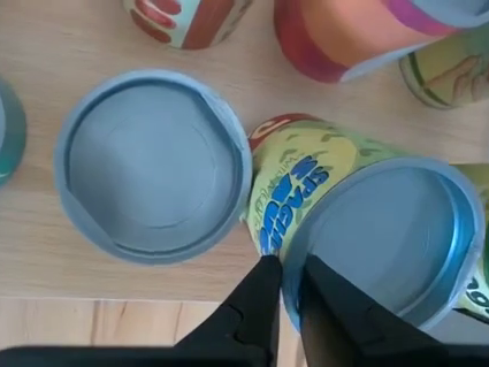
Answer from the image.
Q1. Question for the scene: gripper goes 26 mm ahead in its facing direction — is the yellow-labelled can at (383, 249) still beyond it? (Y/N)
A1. N

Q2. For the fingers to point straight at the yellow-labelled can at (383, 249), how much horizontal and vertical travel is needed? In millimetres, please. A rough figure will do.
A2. right: 34 mm; up: 1 mm

